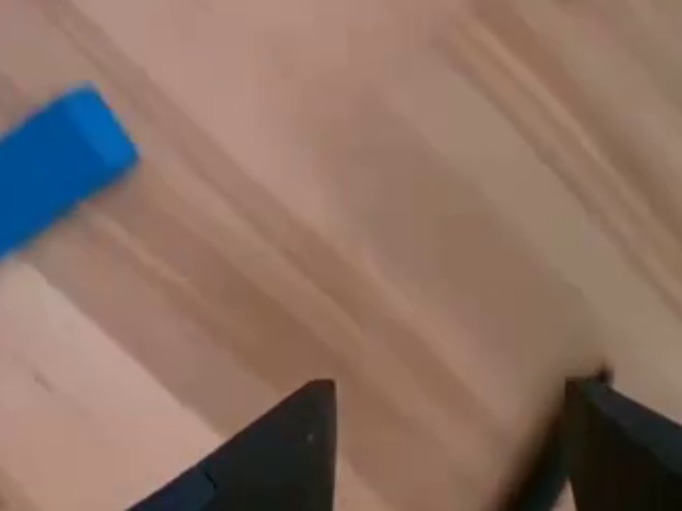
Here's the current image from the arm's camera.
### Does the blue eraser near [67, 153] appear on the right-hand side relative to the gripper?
No

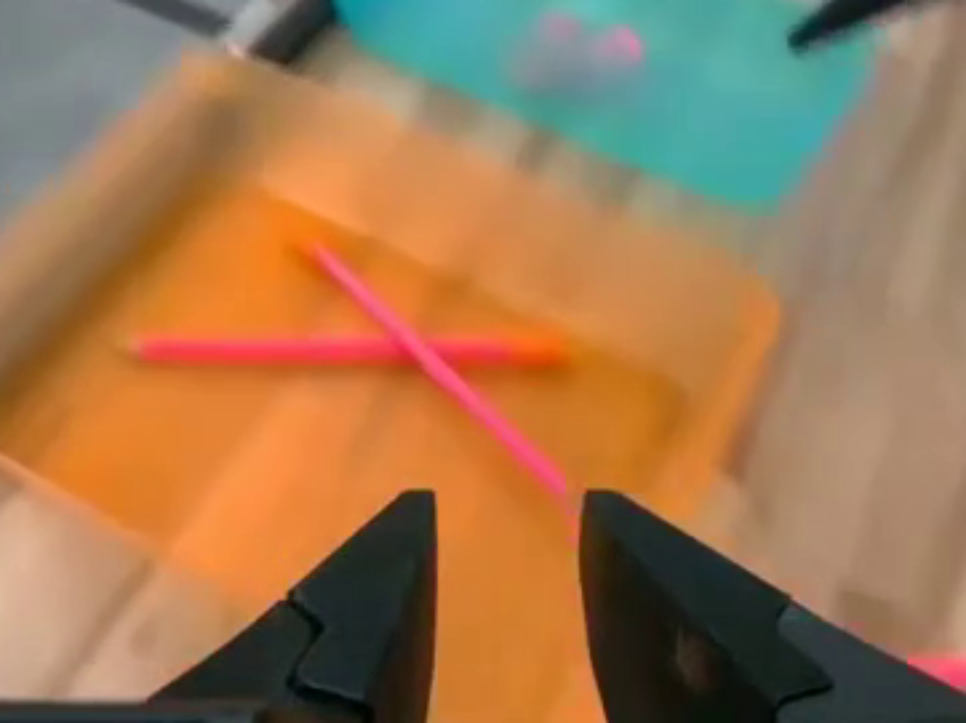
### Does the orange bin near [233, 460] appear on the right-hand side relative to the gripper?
No

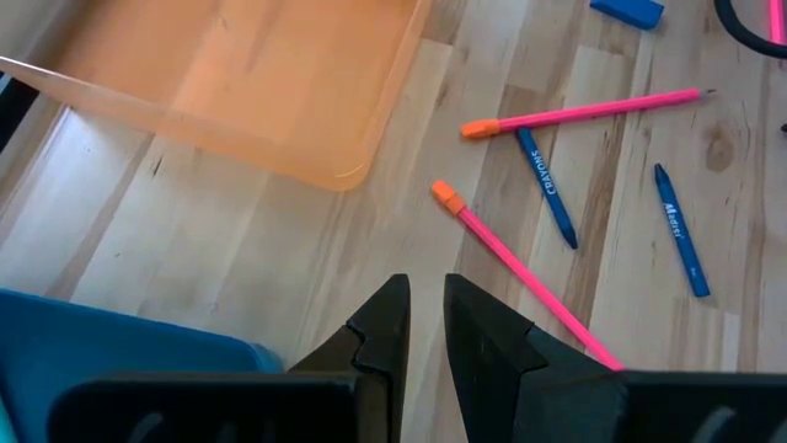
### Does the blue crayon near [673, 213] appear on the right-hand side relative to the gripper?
Yes

